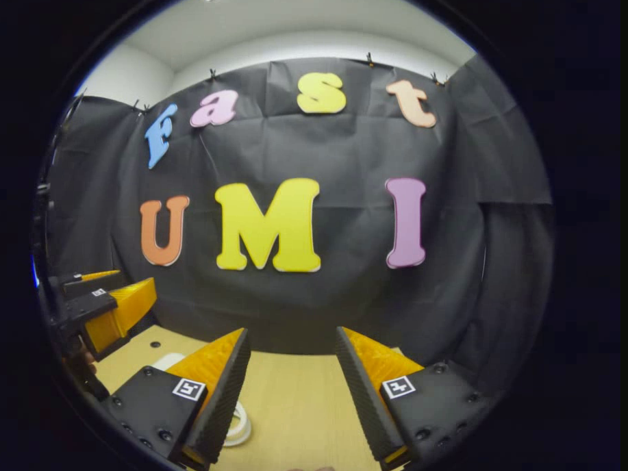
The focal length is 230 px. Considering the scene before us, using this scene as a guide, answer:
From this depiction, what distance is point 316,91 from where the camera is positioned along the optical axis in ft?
2.39

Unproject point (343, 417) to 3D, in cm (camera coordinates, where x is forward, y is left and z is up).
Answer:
(39.9, -10.1, -53.2)

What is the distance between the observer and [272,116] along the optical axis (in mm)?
745

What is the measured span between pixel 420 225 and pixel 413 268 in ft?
0.54

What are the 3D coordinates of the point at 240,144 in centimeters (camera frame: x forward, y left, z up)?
(75.6, 26.1, 39.6)

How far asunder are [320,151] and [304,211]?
0.25 metres

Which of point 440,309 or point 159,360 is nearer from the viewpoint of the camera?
point 159,360

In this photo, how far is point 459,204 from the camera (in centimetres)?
75.4

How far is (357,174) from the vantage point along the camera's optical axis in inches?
28.13

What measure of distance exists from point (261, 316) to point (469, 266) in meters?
0.85

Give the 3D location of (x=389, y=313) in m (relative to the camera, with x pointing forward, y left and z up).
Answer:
(0.725, -0.276, -0.305)

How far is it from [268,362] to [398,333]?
504 mm

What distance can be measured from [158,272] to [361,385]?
99.4 cm

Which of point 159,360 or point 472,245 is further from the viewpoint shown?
point 472,245

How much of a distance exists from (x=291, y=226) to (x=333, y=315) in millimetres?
366

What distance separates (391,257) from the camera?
702 mm

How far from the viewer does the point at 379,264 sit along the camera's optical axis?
707 mm

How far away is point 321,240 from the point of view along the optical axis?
0.71 m

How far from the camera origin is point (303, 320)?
72.2 centimetres

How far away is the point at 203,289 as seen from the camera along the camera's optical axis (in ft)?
2.48
